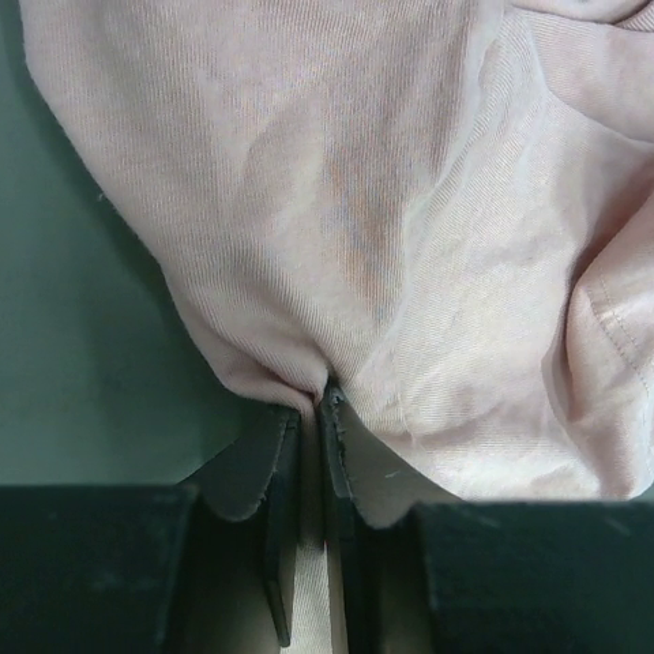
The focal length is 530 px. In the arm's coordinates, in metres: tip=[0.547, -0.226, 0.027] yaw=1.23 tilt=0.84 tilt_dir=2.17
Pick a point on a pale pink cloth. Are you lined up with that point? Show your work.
Pale pink cloth: at (451, 207)
Going straight down, the gripper lands at: (308, 396)
Gap right in the picture ≈ 0.040 m
Gap up in the picture ≈ 0.051 m
Picture right, in the arm's axes = (cos(yaw), sin(yaw)) = (cos(1.23), sin(1.23)) = (0.334, 0.942)
Picture up, in the arm's axes = (-sin(yaw), cos(yaw)) = (-0.942, 0.334)
Move = gap right · picture right + gap up · picture up = 0.040 · (0.334, 0.942) + 0.051 · (-0.942, 0.334) = (-0.035, 0.055) m
Goal = tip + move = (0.547, -0.226) + (-0.035, 0.055) = (0.512, -0.171) m
Length of the move = √((-0.035)² + 0.055²) = 0.065 m
Lined up (within 0.02 m)? 0.065 ≥ 0.02, so no
